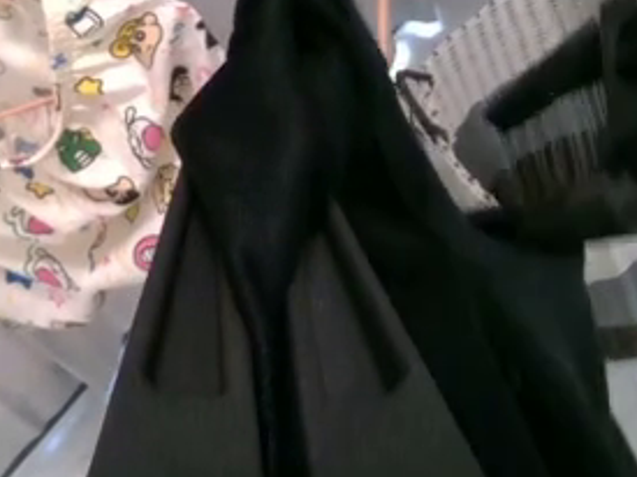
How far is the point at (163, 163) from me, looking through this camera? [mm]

649 mm.

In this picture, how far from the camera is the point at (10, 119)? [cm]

62.7 cm.

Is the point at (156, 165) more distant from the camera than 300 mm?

Yes.

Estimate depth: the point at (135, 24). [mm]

566 mm.

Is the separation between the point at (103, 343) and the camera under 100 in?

Yes.

